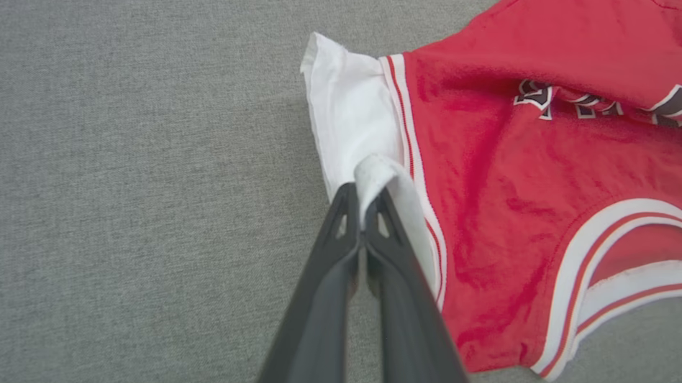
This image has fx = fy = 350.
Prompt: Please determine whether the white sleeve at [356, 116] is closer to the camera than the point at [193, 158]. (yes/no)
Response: yes

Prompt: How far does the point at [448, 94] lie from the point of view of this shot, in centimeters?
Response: Somewhere near 20.7 cm.

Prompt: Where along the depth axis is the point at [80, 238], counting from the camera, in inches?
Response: Roughly 6.6 in.

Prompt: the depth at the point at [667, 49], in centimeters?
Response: Depth: 25.9 cm.

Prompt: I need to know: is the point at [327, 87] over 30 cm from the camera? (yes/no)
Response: no

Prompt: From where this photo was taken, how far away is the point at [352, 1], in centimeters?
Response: 23.3 cm or so.

